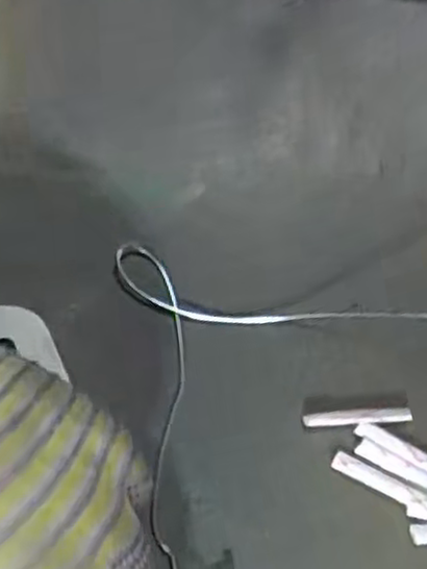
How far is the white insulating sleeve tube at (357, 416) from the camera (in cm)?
22.1
